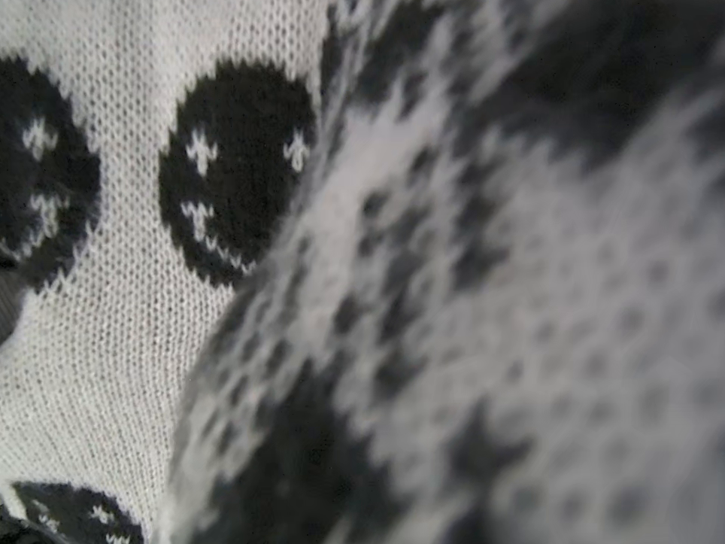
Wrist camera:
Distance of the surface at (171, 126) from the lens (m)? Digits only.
0.133
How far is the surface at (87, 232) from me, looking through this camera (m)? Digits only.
0.143
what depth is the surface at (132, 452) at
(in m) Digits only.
0.149
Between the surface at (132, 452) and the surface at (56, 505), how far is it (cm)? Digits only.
5.0
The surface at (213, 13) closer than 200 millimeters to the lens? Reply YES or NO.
YES
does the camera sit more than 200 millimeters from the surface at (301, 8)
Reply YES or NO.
NO
